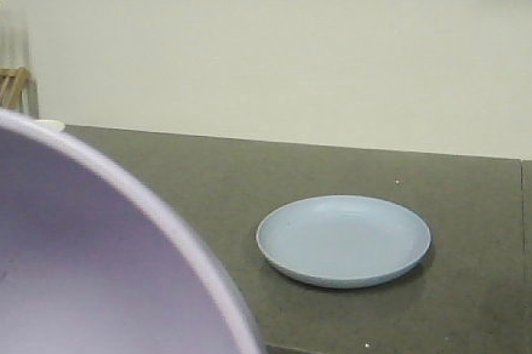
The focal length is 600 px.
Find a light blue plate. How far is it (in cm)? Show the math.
Pixel: (342, 241)
Opposite edges: (257, 241), (429, 241)
Apparent size = 429 - 257 = 172 px
Real size ~ 21.6 cm
Distance = focal length * real size / apparent size = 600 * 21.6 / 172 = 75.3 cm
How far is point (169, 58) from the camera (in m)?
1.151
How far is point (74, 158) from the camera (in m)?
0.110
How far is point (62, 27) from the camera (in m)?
1.191
